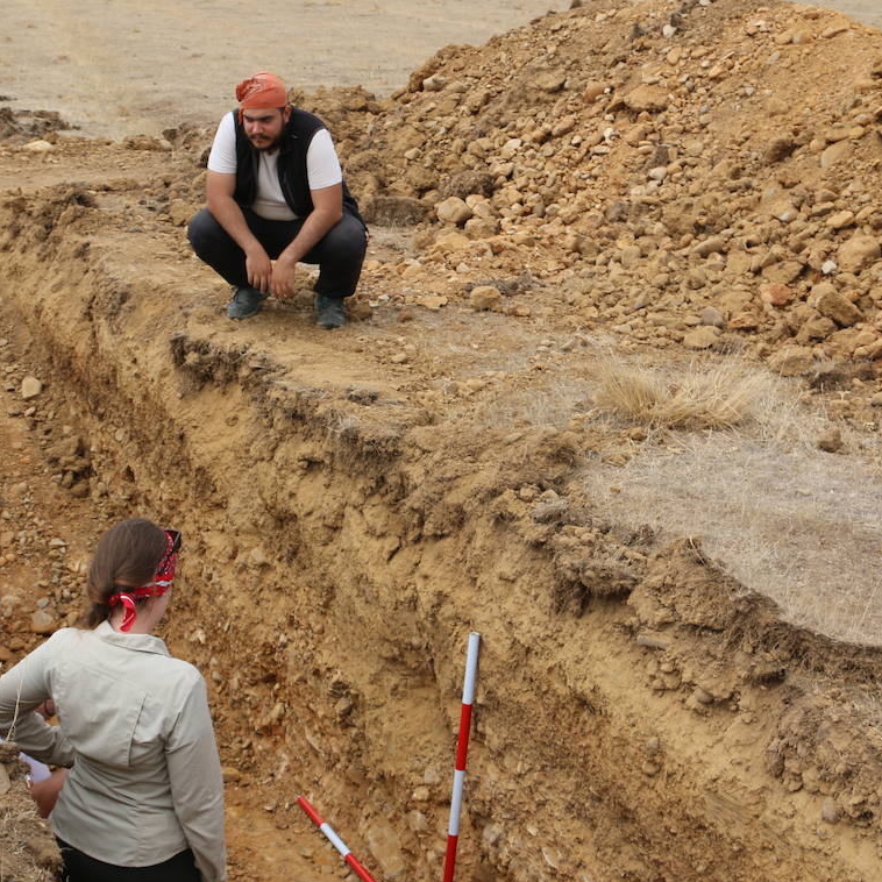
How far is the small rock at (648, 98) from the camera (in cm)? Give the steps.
Endpoints: (623, 98), (668, 98)
Actual span ≈ 31.5 cm
Span in the image = 668 - 623 = 45 px
Focal length ≈ 1110 px
Distance from the camera = focal length * actual span / span in the image = 1110 * 31.5 / 45 = 777.0 cm
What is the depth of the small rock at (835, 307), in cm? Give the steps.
Endpoints: (813, 286), (855, 324)
Actual span ≈ 28.1 cm
Span in the image = sqrt((855 - 813)^2 + (324 - 286)^2) = 57 px
Distance from the camera = focal length * actual span / span in the image = 1110 * 28.1 / 57 = 547.2 cm
